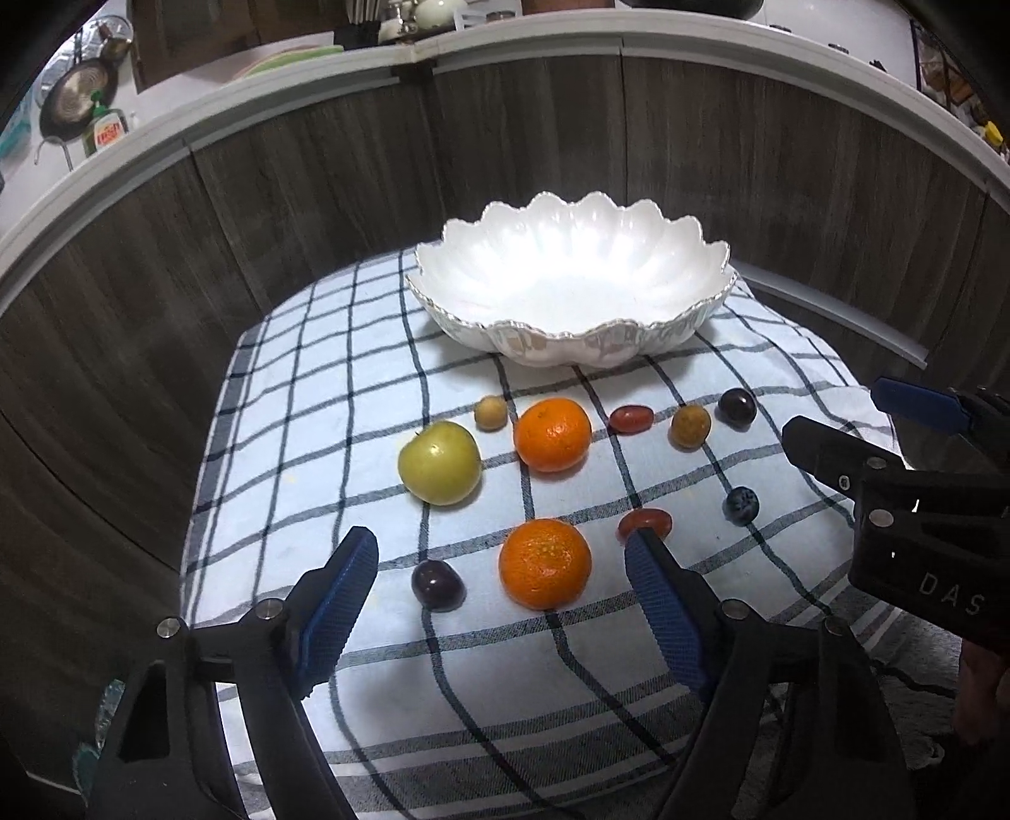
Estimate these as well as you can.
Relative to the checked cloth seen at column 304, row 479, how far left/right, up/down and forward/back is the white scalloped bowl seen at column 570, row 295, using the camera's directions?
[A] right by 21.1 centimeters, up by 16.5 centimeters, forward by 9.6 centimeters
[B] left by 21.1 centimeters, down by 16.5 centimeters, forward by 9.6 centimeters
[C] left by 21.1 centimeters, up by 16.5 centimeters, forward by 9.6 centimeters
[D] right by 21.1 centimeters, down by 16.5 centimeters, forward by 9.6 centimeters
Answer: A
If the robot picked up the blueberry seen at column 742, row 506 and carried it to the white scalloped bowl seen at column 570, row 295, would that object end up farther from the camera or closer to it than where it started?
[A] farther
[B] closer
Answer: A
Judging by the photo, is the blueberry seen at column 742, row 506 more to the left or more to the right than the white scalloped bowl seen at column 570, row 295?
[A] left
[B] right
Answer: B
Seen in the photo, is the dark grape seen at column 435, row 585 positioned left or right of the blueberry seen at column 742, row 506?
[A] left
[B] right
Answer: A
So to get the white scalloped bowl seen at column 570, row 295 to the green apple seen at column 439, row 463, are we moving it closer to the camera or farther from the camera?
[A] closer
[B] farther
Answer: A
